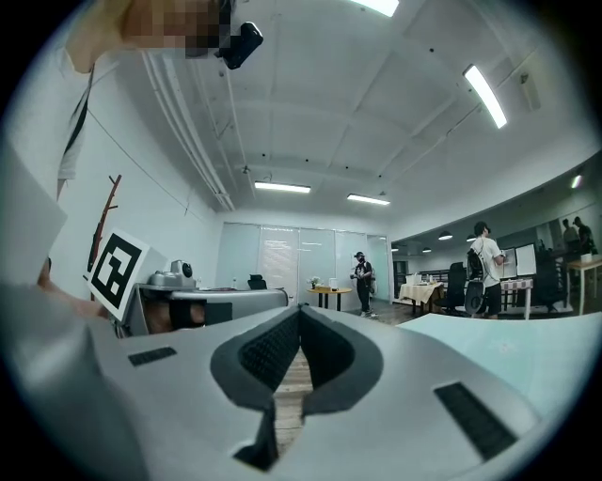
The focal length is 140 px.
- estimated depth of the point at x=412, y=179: 346 centimeters
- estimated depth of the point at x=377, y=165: 323 centimeters
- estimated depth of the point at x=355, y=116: 204 centimeters
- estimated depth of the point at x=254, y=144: 277 centimeters
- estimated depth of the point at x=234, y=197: 395 centimeters
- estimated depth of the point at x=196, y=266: 268 centimeters
